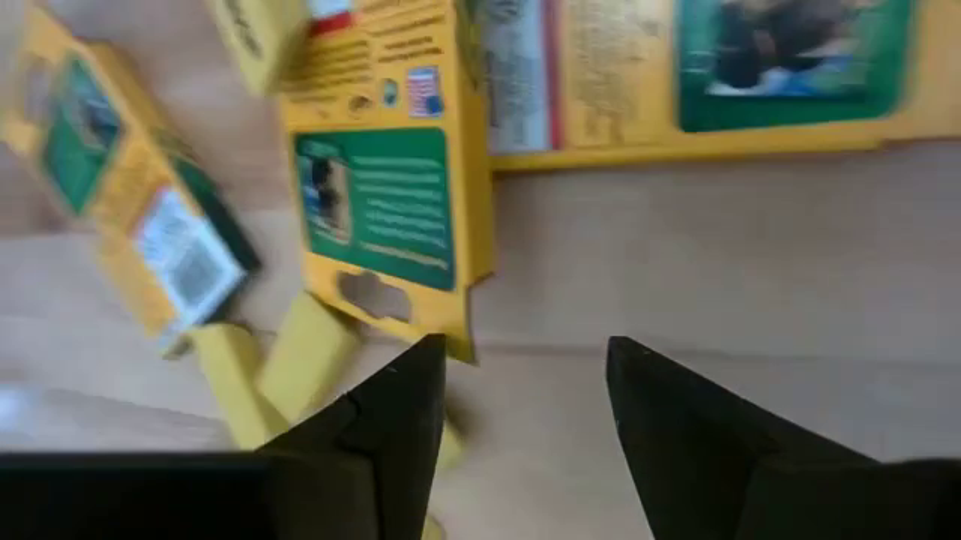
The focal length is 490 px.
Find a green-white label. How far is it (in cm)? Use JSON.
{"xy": [371, 173], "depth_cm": 11.2}
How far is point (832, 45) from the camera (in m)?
0.075
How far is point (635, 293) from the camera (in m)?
0.112
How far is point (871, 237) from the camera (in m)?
0.090
